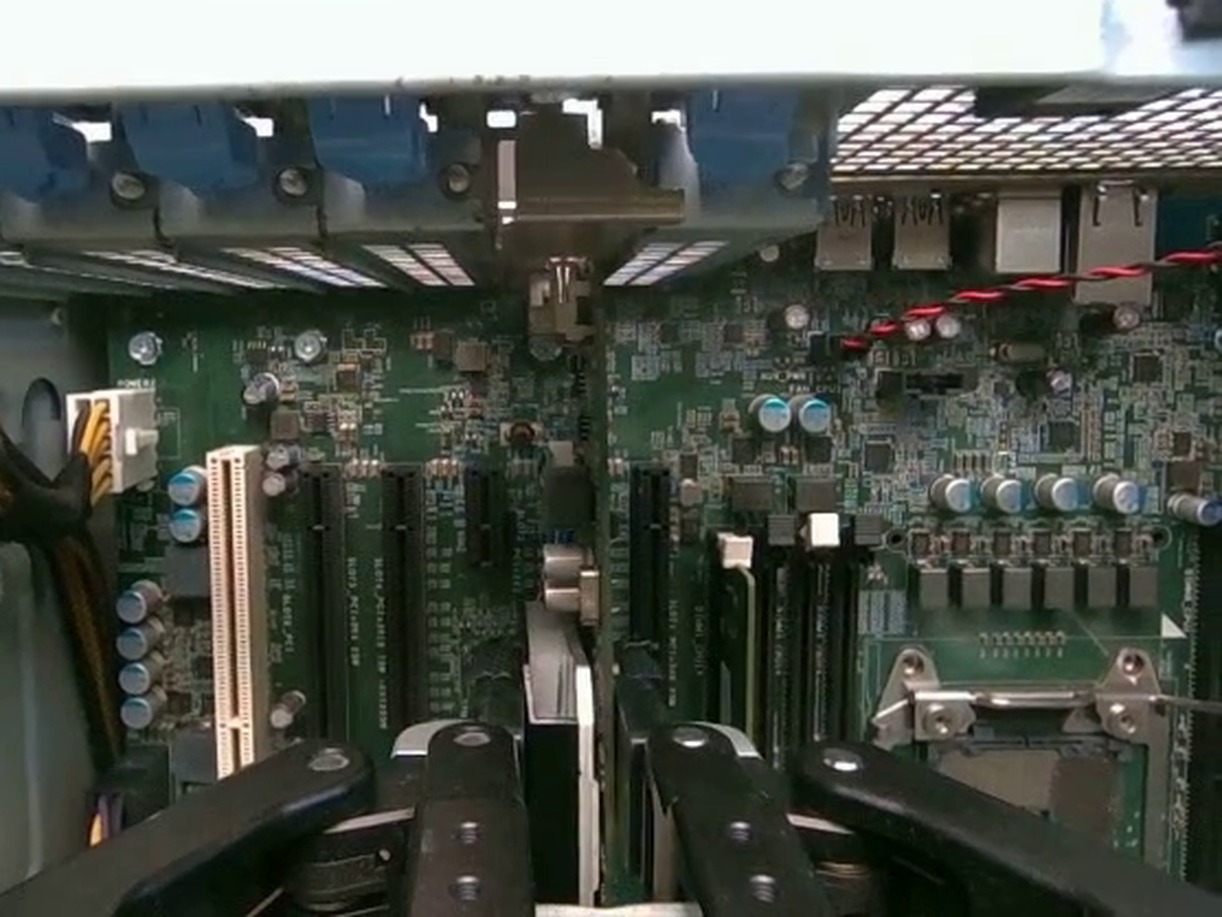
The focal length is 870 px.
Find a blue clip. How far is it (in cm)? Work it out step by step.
Pixel: (191, 143)
Opposite edges: (131, 150), (256, 146)
Apparent size = √((256 - 131)² + (150 - 146)²) = 125 px
Actual size ≈ 1.3 cm
Distance = focal length · actual size / apparent size = 870 · 1.3 / 125 = 9.0 cm
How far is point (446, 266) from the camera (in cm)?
15.6
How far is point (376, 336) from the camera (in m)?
0.216
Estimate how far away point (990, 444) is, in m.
0.215
